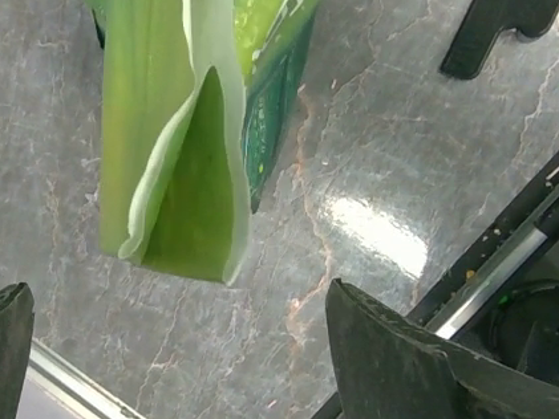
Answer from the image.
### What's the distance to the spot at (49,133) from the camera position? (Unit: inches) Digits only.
15.5

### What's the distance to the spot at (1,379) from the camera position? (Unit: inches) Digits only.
4.4

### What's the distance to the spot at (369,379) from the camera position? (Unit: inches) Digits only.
4.7

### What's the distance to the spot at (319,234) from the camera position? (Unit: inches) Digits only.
15.8

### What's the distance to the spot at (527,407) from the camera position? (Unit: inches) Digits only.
3.0

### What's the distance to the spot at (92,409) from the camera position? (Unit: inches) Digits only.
17.8

